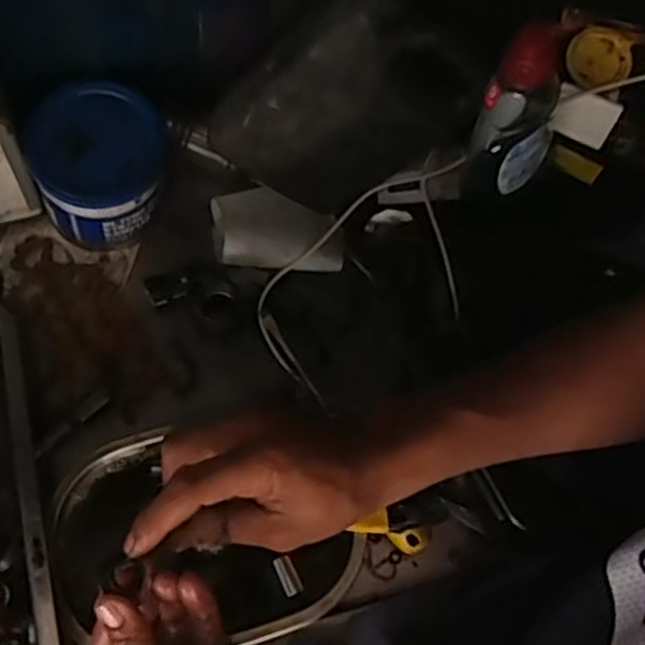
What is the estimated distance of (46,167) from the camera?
0.538 m

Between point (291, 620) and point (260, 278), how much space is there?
0.870ft

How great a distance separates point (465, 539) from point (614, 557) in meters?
0.195

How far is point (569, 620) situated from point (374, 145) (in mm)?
332

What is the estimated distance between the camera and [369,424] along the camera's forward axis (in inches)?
17.39

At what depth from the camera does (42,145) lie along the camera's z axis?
0.544 m

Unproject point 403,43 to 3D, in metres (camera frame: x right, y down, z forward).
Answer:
(0.050, -0.178, 0.484)

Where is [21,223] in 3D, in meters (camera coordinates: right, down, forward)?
(-0.255, -0.084, 0.609)

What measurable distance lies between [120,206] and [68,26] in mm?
131

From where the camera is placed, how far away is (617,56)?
61.9 centimetres

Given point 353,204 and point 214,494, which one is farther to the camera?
point 353,204

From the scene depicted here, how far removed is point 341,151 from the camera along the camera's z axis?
56.1cm

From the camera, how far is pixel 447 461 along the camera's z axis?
0.436 m

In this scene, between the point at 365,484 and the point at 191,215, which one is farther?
the point at 191,215

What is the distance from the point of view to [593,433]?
45.5 cm

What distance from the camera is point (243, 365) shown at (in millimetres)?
582

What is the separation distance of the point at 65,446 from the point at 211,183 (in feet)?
0.825

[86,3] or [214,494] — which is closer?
[214,494]

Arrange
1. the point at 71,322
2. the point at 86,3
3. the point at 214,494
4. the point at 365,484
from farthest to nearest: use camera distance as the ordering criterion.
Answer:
the point at 71,322
the point at 86,3
the point at 365,484
the point at 214,494

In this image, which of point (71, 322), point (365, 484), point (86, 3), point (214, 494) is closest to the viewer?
point (214, 494)

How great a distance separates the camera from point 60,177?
54.0 centimetres

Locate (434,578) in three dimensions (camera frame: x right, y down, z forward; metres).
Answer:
(0.079, 0.184, 0.549)

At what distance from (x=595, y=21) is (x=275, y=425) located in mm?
449
